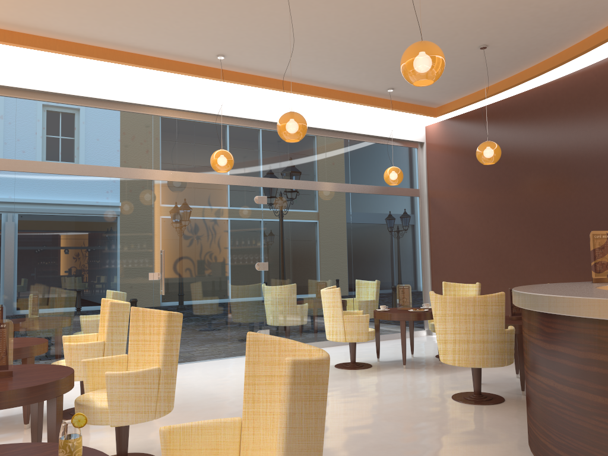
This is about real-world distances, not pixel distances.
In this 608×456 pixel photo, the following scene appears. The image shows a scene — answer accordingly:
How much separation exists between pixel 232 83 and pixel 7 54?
275 centimetres

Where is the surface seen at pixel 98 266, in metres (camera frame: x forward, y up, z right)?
(6.69, -0.49, -2.61)

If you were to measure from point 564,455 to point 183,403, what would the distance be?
11.2ft

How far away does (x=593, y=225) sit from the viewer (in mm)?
6764

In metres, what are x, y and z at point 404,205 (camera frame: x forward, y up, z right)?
(9.39, 0.40, 1.80)

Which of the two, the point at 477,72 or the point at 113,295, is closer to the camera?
the point at 113,295

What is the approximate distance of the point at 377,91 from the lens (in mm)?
8257

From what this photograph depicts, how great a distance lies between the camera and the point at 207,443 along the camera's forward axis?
6.86 ft

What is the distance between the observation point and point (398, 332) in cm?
910

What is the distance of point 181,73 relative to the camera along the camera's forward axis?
692 centimetres

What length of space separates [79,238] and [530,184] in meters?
6.27

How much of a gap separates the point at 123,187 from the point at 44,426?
333 centimetres

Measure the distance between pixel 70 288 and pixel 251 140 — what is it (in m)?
3.27

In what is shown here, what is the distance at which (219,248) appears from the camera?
7544 millimetres

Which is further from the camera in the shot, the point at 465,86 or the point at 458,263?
the point at 458,263

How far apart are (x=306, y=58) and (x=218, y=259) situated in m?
3.02

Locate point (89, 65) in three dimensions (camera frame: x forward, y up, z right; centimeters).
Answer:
(663, 205, -269)

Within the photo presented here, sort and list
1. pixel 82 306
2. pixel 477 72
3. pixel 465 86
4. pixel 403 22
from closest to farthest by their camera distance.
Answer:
pixel 403 22 → pixel 82 306 → pixel 477 72 → pixel 465 86

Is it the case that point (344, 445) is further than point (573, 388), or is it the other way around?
point (344, 445)

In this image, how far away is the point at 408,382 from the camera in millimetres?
5721

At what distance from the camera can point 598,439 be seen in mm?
2586

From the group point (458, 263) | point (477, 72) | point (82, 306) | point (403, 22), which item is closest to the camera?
point (403, 22)

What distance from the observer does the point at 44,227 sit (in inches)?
252
